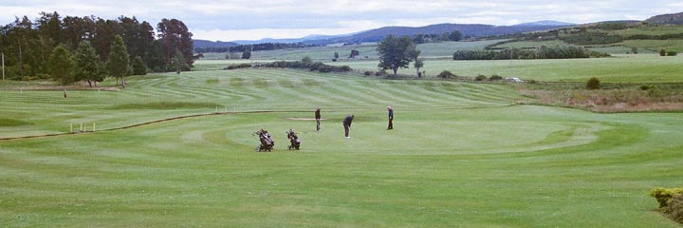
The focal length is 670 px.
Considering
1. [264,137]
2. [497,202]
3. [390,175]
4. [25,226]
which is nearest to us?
[25,226]

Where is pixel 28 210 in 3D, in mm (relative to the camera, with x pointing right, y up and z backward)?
(-8440, -2600, -18172)

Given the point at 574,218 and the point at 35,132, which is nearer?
the point at 574,218

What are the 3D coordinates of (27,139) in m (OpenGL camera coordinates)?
(-16.33, -1.31, -34.94)

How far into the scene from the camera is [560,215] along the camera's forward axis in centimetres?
1814

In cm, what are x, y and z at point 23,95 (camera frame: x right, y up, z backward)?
(-3718, 216, -7862)

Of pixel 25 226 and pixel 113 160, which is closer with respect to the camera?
pixel 25 226

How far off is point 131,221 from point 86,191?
16.8ft

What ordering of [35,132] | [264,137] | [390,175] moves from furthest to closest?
1. [35,132]
2. [264,137]
3. [390,175]

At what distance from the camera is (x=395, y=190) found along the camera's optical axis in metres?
21.8

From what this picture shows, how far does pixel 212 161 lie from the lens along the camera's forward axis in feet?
94.5

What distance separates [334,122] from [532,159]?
77.5 ft

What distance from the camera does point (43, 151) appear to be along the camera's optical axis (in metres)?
31.0

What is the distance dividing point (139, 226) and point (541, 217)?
10308 millimetres

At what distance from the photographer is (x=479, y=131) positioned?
132 feet

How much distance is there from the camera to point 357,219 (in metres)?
17.4

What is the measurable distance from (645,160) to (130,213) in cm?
2094

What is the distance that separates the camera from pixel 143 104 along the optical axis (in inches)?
2714

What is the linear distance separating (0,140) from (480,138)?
25.2 metres

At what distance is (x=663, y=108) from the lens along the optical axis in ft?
192

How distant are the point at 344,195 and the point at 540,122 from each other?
99.2 ft

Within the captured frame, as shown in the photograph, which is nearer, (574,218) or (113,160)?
(574,218)

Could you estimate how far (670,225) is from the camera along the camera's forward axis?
1716 cm
